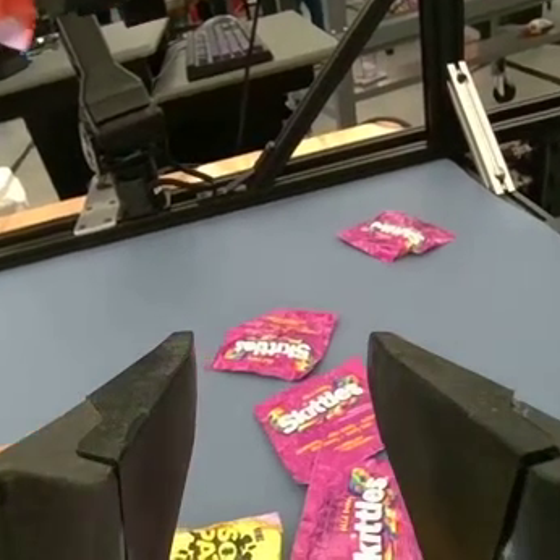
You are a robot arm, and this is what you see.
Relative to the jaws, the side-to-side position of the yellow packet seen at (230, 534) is 14 mm left.
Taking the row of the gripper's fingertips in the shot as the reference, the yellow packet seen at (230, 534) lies below it.
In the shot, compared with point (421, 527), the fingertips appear higher.
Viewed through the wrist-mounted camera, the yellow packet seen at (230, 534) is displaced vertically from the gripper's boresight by 150 mm down.
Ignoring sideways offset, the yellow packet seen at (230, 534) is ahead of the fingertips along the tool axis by 98 mm.
